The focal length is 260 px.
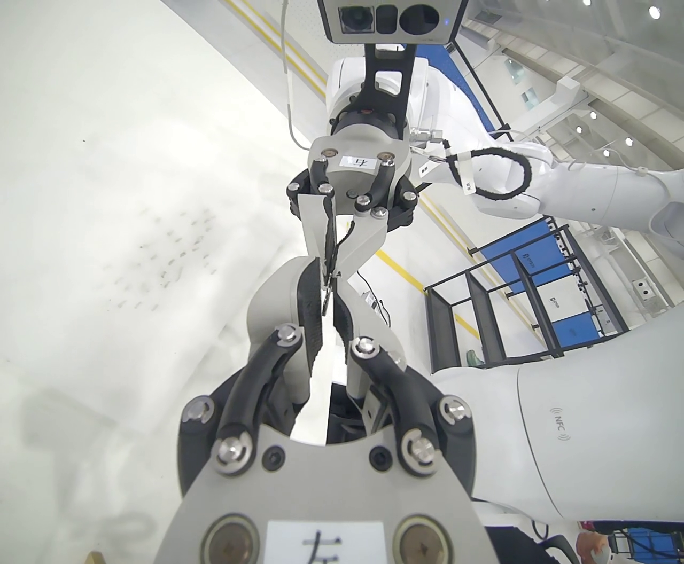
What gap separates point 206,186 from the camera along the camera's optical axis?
31.3 cm

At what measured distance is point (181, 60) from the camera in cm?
36.8

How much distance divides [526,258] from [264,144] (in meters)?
5.077

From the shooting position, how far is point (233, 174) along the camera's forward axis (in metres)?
0.354

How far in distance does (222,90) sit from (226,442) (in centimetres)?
52.8

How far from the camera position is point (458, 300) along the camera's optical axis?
2.921 m

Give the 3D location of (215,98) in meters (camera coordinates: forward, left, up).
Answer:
(0.391, 0.186, 0.293)

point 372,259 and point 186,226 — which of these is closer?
point 186,226

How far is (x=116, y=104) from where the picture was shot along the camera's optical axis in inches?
10.40

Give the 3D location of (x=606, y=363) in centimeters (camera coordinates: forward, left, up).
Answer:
(30.7, -35.7, -10.5)

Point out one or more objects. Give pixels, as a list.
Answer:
- black metal rack [512,304]
- thin small key [328,290]

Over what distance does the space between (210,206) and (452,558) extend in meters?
0.345

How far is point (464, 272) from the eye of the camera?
222.1 cm

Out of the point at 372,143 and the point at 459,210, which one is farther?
the point at 459,210

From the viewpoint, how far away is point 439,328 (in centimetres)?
219.8

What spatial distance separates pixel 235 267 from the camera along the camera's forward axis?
11.85 inches

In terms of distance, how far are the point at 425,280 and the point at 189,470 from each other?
2708 millimetres

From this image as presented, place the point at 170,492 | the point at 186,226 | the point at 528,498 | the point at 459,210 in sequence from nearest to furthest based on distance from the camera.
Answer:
the point at 170,492, the point at 186,226, the point at 528,498, the point at 459,210
